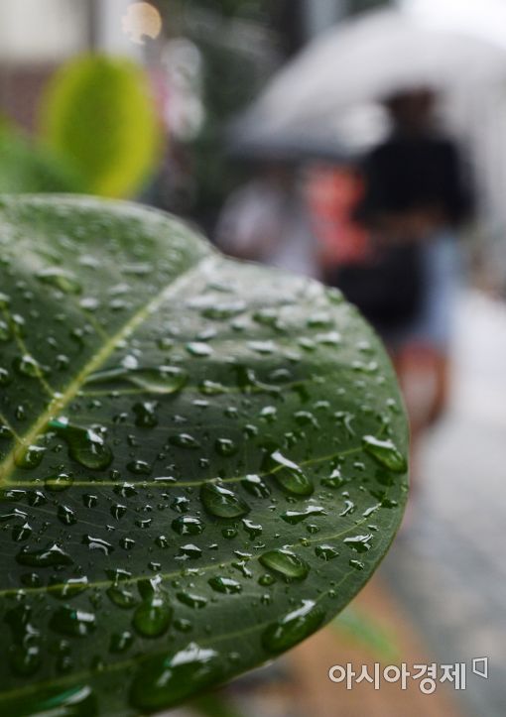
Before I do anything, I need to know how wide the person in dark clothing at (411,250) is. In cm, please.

45.8

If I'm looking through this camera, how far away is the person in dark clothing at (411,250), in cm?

472.6

